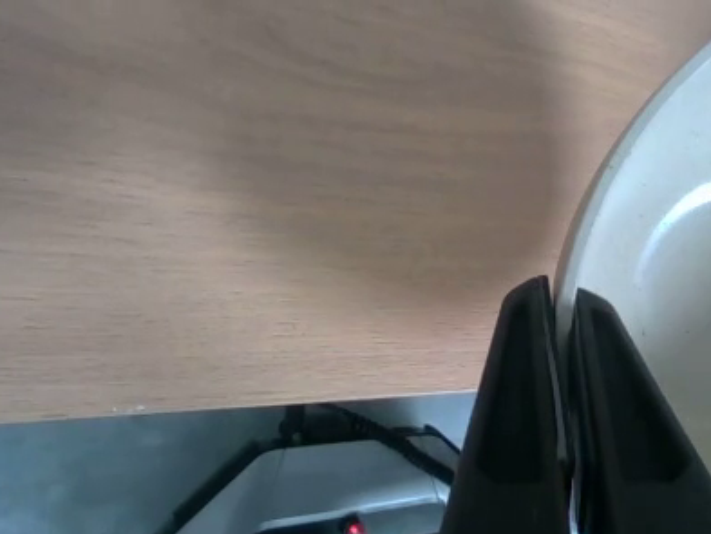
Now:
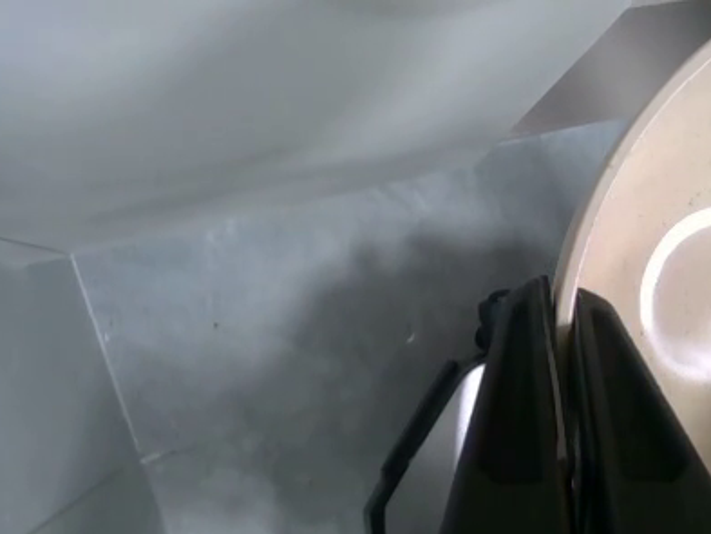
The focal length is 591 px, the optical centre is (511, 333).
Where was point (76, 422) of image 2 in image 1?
out of view
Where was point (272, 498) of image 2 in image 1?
out of view
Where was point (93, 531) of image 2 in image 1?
out of view
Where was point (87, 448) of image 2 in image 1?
out of view
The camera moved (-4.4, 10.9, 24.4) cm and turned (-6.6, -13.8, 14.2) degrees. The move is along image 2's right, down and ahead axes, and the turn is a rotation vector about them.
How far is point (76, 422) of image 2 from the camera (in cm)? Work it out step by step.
Match in image 1: out of view, so can't triangulate
Depth ≈ 53.5 cm
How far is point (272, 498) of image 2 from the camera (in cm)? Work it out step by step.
Match in image 1: out of view, so can't triangulate
Depth ≈ 69.8 cm
